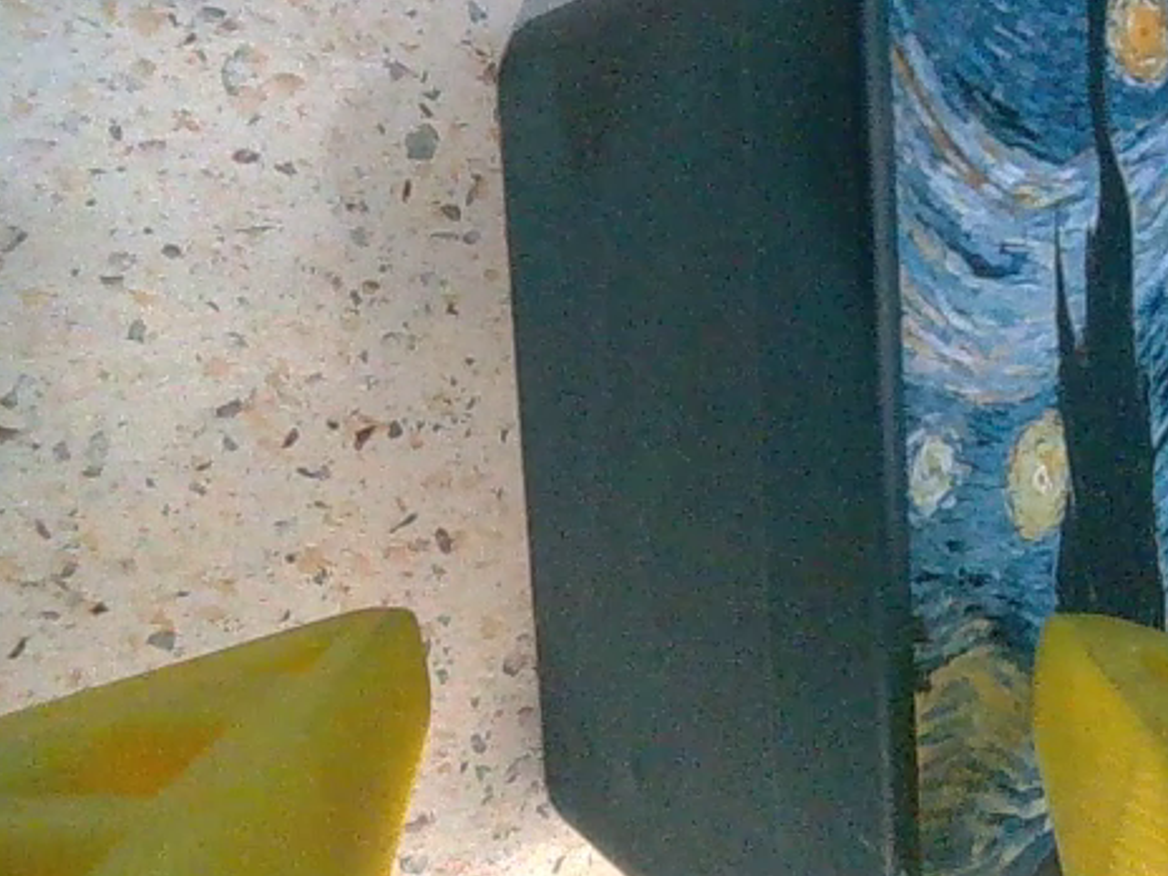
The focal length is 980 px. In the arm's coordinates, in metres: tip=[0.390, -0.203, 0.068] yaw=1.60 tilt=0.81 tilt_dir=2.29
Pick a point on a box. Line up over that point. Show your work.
Box: at (1010, 230)
Where the gripper would land: (725, 663)
Offset right in the image ≈ 0.017 m
Offset up in the image ≈ 0.042 m
Image right, in the arm's axes = (cos(yaw), sin(yaw)) = (cos(1.60), sin(1.60)) = (-0.029, 1.000)
Image up, in the arm's axes = (-sin(yaw), cos(yaw)) = (-1.000, -0.029)
Move = offset right × image right + offset up × image up = 0.017 × (-0.029, 1.000) + 0.042 × (-1.000, -0.029) = (-0.042, 0.016) m
Target = tip + move = (0.390, -0.203) + (-0.042, 0.016) = (0.348, -0.187) m
Distance to move = √((-0.042)² + 0.016²) = 0.045 m
Already lined up (within 0.02 m)? 0.045 ≥ 0.02, so no
